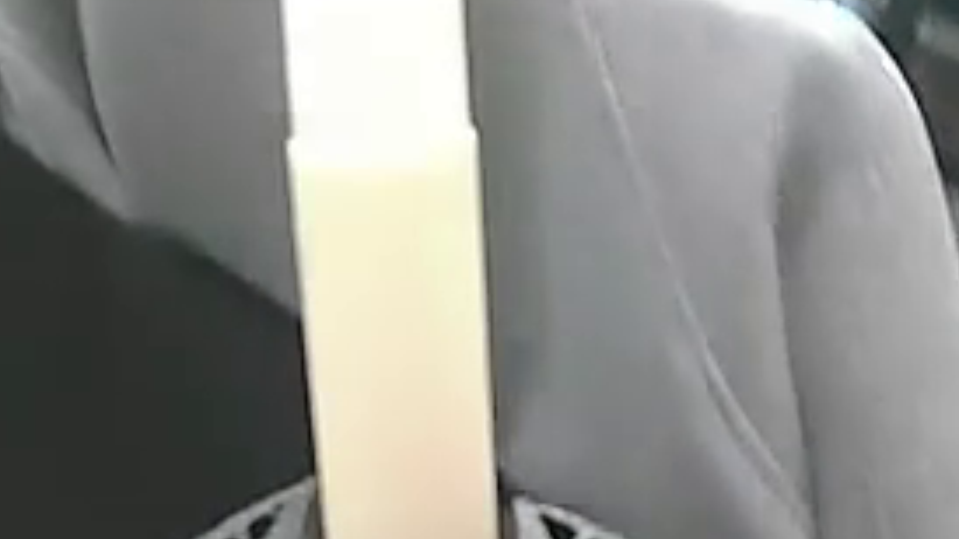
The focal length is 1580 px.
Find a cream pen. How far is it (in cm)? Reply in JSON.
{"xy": [383, 215], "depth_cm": 11.3}
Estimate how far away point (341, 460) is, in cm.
12.0
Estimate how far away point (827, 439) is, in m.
0.474
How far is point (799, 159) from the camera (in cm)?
43.9
